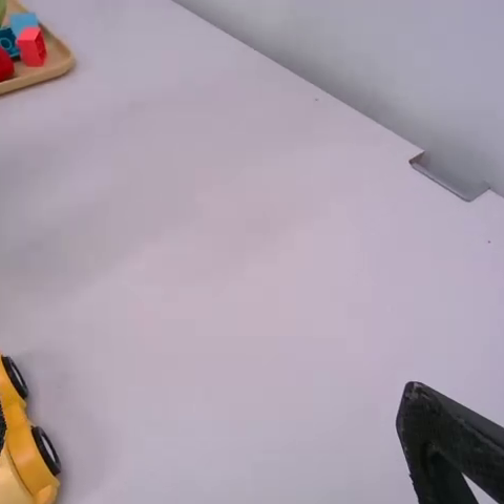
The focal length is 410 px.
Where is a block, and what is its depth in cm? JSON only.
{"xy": [30, 41], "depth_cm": 46.1}
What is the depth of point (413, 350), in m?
0.264
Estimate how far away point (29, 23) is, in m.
0.494
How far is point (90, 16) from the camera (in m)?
0.582
